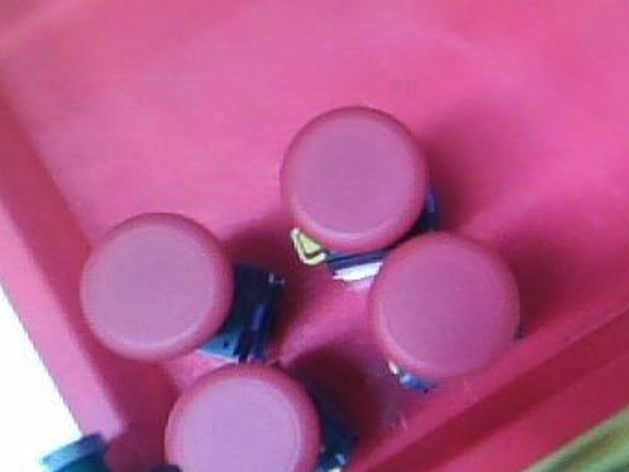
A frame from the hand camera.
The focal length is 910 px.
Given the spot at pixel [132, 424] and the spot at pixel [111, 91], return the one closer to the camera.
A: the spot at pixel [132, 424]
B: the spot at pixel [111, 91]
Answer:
A: the spot at pixel [132, 424]
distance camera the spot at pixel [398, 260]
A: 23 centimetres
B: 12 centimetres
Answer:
A: 23 centimetres
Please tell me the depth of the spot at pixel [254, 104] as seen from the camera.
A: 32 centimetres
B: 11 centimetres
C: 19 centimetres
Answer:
A: 32 centimetres
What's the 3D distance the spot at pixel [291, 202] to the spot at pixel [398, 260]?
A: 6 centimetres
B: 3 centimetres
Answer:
B: 3 centimetres
